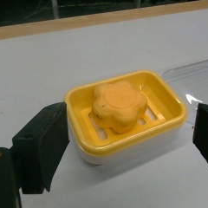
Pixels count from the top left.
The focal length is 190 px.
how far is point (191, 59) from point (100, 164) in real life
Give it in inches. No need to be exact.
10 inches

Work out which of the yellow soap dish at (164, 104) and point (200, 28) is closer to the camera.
the yellow soap dish at (164, 104)

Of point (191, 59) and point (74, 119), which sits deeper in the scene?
point (191, 59)

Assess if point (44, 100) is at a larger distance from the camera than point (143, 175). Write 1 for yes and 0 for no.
1

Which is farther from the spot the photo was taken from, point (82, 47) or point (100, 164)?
point (82, 47)

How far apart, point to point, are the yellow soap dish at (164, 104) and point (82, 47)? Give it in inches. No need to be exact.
8 inches

